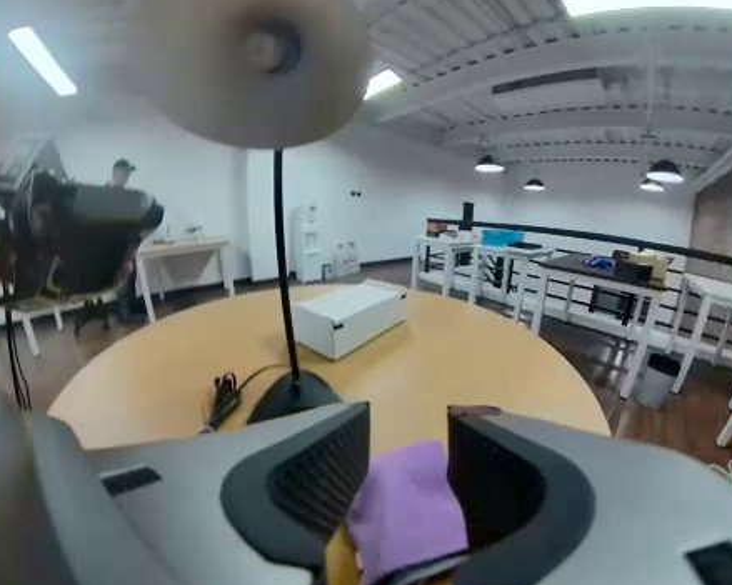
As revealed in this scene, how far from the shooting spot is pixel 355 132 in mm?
3729

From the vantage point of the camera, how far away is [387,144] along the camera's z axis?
13.366 ft

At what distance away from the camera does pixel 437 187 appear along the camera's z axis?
4925 millimetres

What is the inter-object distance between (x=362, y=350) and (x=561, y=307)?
2.629 meters

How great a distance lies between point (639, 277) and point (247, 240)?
13.581ft

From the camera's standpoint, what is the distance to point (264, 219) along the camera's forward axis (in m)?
3.401

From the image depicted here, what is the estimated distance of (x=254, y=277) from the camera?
3.547 meters

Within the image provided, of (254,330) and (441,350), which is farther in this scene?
(254,330)

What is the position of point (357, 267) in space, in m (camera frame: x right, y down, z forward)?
(-0.144, -0.417, 4.175)

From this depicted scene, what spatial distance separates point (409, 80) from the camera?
2734mm

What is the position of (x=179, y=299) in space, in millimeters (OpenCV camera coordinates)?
(-2338, 96, 2841)

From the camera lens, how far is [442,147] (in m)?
4.681

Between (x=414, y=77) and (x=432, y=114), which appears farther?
(x=432, y=114)

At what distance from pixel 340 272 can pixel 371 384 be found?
3.673 metres

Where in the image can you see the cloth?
(409,512)

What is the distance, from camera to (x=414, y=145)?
4336mm

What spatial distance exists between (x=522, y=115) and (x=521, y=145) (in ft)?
5.486

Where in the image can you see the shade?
(244, 54)

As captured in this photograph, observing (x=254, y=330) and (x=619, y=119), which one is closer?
(x=254, y=330)
